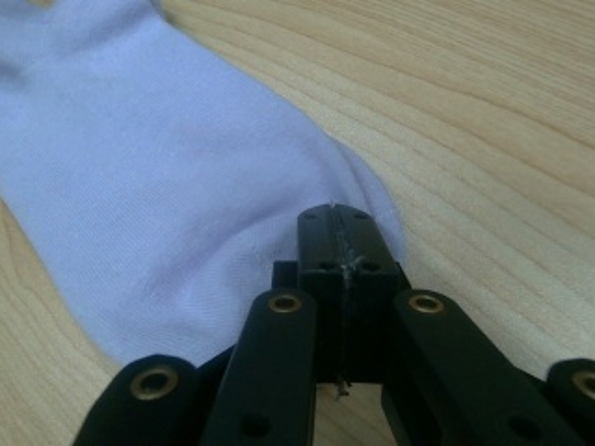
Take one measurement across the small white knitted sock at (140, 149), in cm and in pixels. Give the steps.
Actual span ≈ 8.2 cm
Edges: (32, 241), (236, 70)
Span in pixels = sqrt((236 - 32)^2 + (241 - 70)^2) = 266 px
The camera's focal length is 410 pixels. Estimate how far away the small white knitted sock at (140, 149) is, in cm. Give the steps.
Distance = focal length * actual span / span in pixels = 410 * 8.2 / 266 = 12.6 cm
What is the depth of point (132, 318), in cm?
9.5
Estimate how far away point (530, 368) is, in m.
0.10
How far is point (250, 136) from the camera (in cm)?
11.6
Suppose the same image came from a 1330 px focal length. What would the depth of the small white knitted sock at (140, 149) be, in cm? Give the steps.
Distance = focal length * actual span / span in pixels = 1330 * 8.2 / 266 = 41.0 cm
